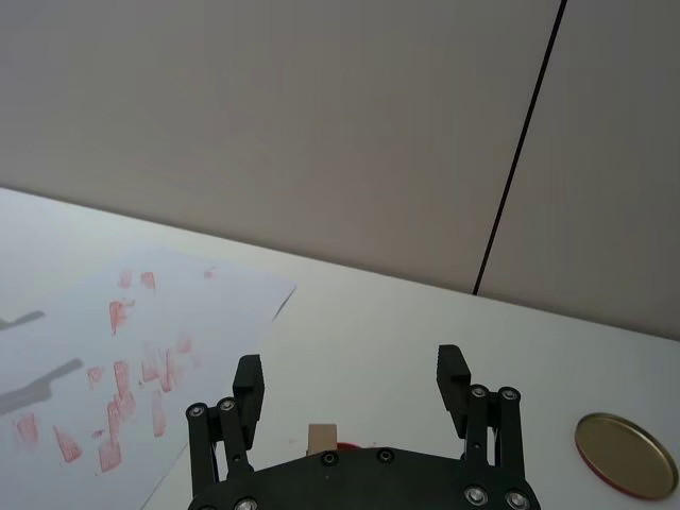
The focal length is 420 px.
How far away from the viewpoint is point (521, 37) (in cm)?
37.9

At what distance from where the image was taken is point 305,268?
48.8 cm

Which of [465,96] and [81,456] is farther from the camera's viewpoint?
[465,96]

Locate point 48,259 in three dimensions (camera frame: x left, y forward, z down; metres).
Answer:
(0.325, 0.458, 0.005)

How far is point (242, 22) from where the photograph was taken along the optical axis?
0.427 metres

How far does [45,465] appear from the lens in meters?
0.278

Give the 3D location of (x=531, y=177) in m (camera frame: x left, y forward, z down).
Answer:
(-0.195, 0.427, -0.079)

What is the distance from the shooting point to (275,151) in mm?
479

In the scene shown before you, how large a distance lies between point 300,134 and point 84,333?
0.292 meters

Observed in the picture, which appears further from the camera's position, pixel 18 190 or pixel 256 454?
pixel 18 190

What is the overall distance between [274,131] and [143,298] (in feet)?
0.743

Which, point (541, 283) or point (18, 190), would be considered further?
point (18, 190)

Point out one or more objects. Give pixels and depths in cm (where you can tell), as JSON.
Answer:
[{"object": "stamp", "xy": [321, 435]}, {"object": "round gold lid", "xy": [628, 441], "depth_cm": 32.4}]

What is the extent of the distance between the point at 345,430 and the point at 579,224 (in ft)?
1.050

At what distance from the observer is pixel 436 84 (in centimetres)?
41.1

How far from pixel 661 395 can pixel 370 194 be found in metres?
0.339

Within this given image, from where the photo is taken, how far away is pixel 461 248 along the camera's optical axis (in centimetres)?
47.6

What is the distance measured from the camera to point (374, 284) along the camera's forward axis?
18.70 inches
